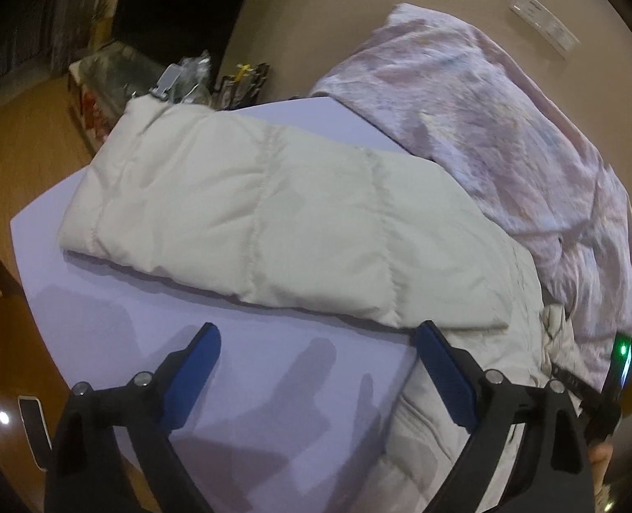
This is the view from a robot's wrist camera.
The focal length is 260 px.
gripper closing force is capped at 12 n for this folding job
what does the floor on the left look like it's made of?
wood or wood-look laminate
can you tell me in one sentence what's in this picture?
a cream quilted puffer garment is spread over a pale lilac surface next to a crumpled pinkish cloth, with two dark gripper jaws with blue pads at the bottom.
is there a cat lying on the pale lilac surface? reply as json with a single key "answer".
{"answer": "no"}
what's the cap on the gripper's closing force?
12 n
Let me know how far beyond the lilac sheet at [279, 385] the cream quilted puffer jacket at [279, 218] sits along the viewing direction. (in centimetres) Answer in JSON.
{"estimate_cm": 3.5}
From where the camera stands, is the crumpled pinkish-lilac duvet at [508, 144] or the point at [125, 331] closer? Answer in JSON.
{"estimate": "point at [125, 331]"}
